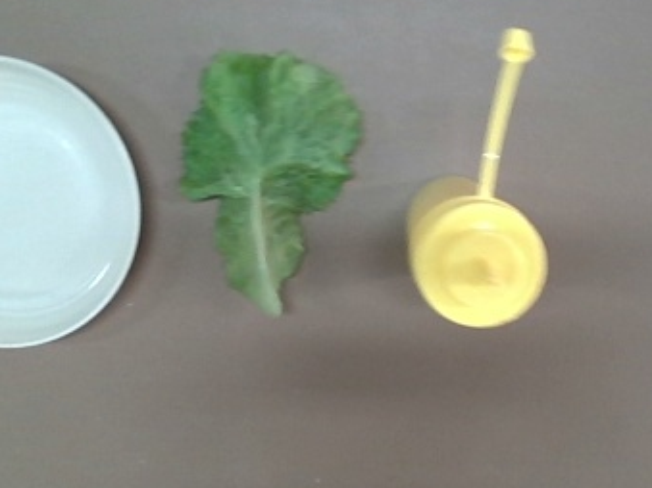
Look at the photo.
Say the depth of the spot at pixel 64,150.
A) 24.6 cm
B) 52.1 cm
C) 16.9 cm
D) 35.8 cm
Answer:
B)
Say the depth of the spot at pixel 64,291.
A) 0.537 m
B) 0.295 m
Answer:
A)
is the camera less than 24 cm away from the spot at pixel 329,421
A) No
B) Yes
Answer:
A)
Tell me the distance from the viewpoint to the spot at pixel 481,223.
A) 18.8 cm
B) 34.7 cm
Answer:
B)
